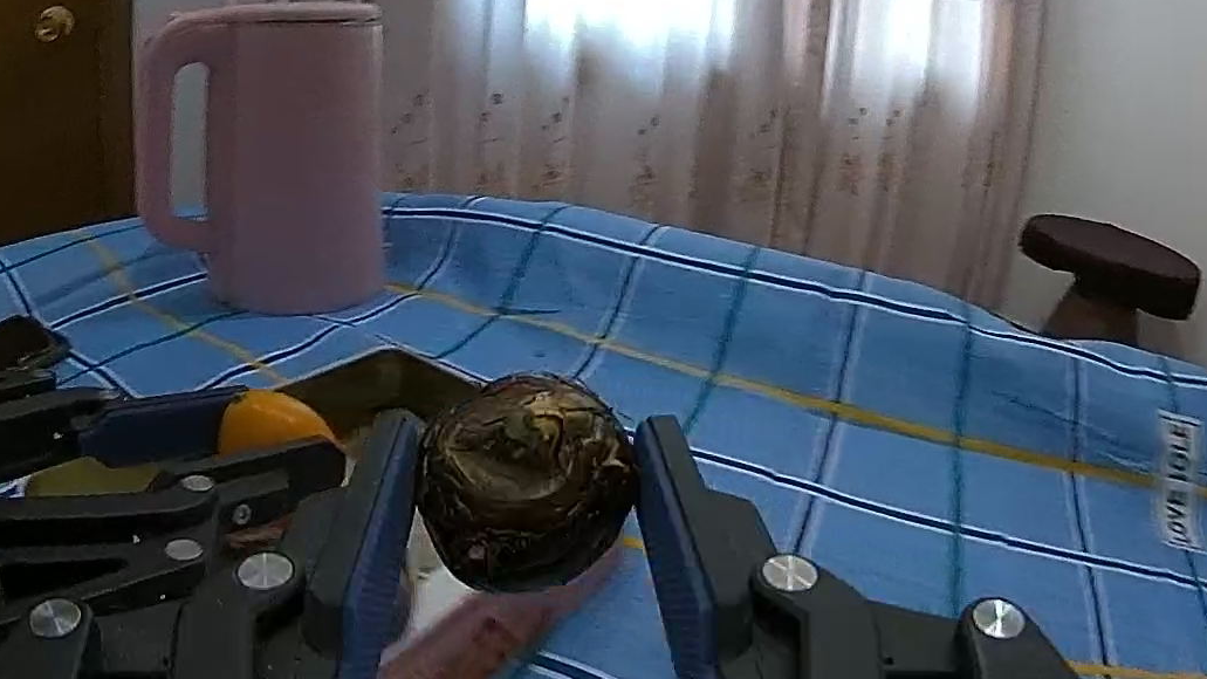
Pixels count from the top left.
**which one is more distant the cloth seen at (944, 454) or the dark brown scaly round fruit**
cloth

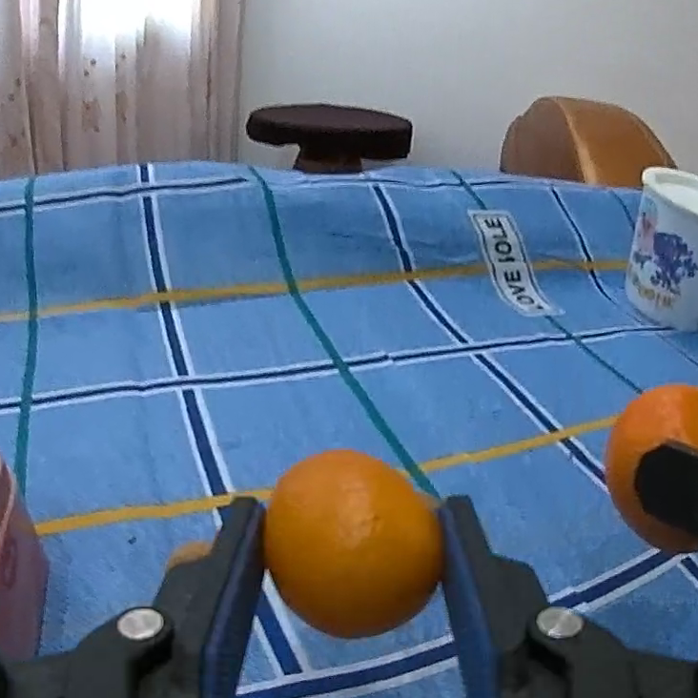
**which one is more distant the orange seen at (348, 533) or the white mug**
white mug

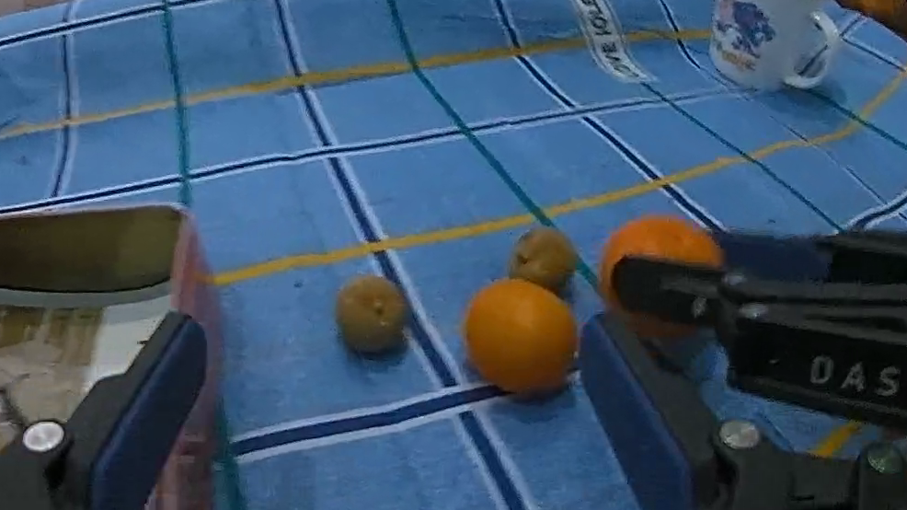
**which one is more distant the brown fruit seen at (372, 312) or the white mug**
white mug

